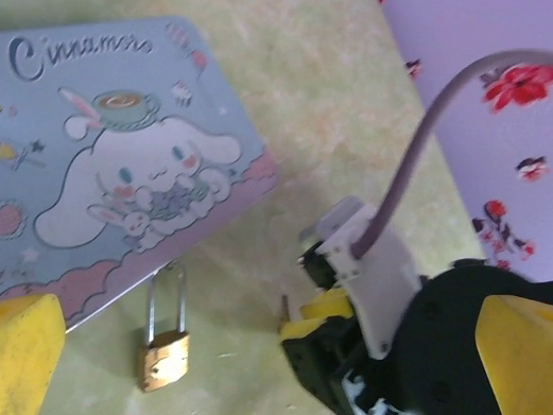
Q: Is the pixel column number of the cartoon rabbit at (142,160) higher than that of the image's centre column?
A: No
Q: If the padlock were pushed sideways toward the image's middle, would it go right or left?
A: Right
